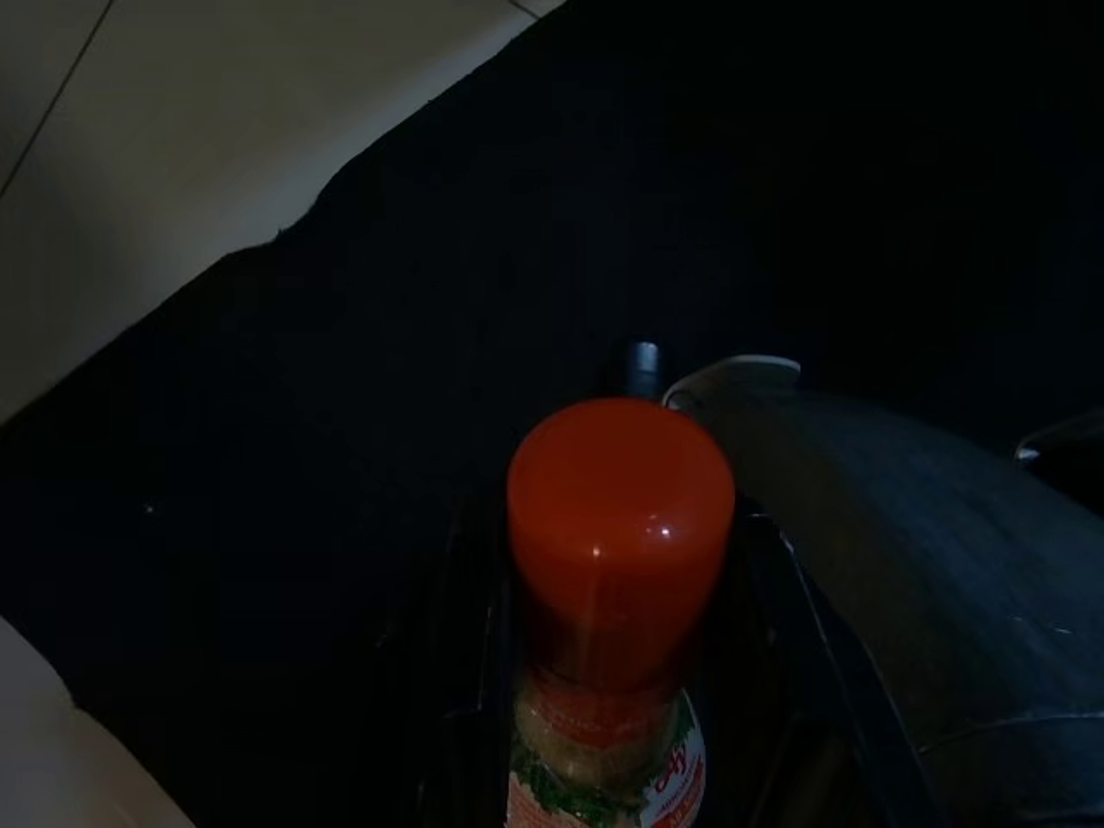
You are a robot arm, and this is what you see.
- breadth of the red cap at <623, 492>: 0.023 metres
